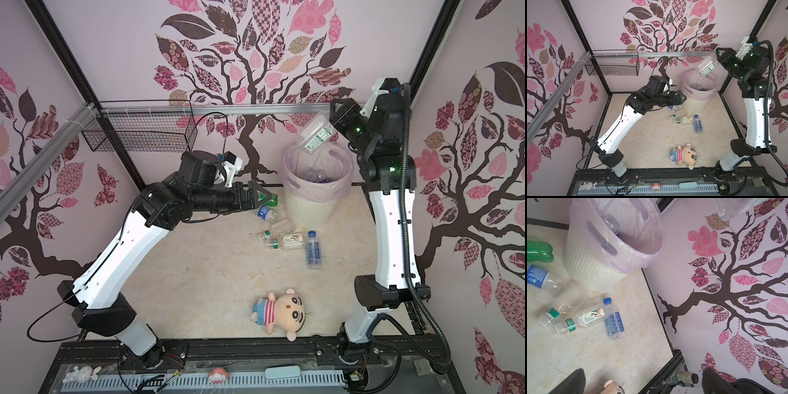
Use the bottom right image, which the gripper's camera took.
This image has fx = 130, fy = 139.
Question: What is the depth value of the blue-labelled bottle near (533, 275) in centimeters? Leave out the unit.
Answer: 35.7

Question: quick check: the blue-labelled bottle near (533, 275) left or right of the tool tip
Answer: left

